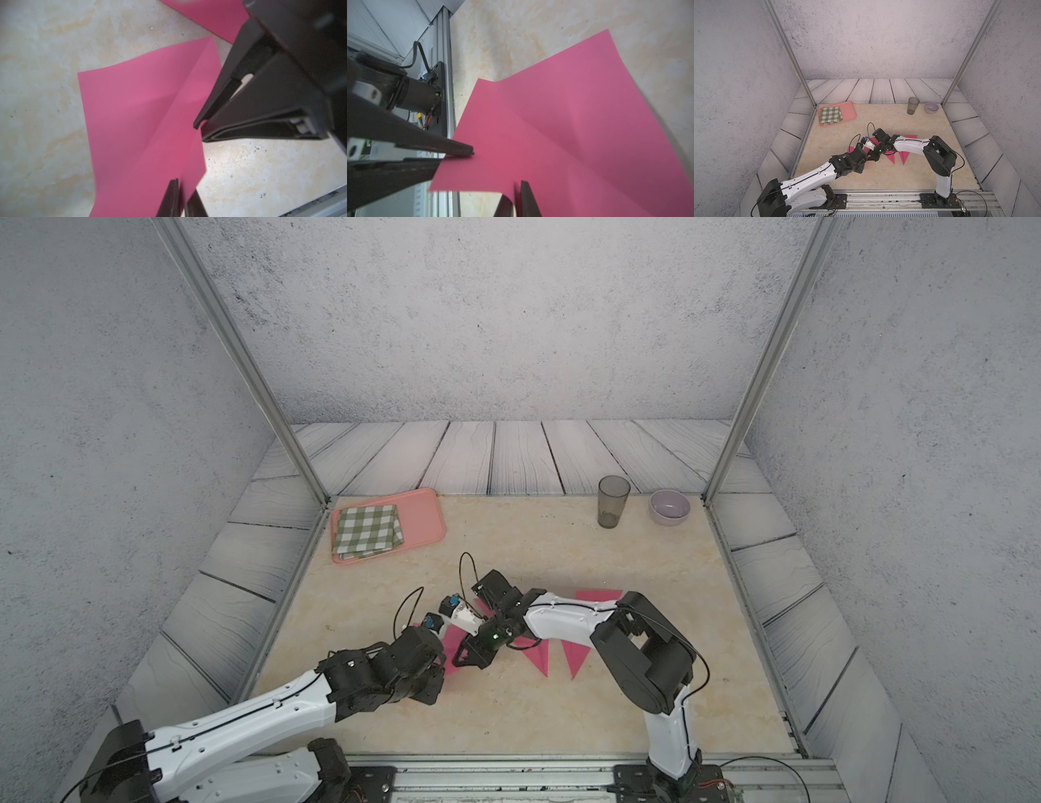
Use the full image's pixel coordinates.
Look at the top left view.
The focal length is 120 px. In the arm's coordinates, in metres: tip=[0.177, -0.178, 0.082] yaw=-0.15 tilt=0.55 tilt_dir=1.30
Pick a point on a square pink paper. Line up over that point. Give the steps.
Square pink paper: at (140, 122)
Going straight down, the gripper lands at: (176, 181)
Offset right in the picture ≈ -0.042 m
Offset up in the picture ≈ 0.043 m
Picture right, in the arm's axes = (cos(yaw), sin(yaw)) = (cos(-0.15), sin(-0.15)) = (0.989, -0.149)
Picture up, in the arm's axes = (-sin(yaw), cos(yaw)) = (0.149, 0.989)
Move = offset right × picture right + offset up × picture up = -0.042 × (0.989, -0.149) + 0.043 × (0.149, 0.989) = (-0.035, 0.049) m
Target = tip + move = (0.177, -0.178) + (-0.035, 0.049) = (0.142, -0.129) m
Distance to move = √((-0.035)² + 0.049²) = 0.060 m
Already lined up (within 0.02 m)? 0.060 ≥ 0.02, so no
